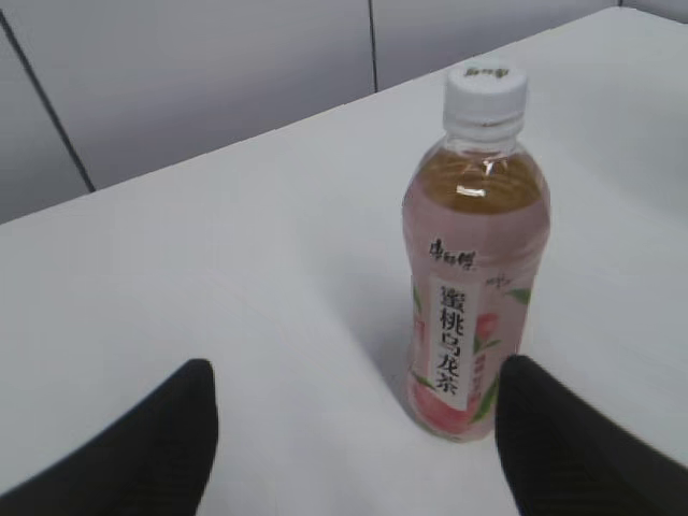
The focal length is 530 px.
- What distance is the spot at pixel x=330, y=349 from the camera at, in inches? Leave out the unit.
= 14.5
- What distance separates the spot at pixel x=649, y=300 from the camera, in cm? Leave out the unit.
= 38.0
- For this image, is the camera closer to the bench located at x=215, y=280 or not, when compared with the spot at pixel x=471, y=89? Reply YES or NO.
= NO
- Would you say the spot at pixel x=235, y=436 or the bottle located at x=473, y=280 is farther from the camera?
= spot at pixel x=235, y=436
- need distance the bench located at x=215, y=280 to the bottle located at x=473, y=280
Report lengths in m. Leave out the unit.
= 0.264
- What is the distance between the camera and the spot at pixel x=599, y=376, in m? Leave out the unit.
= 0.337
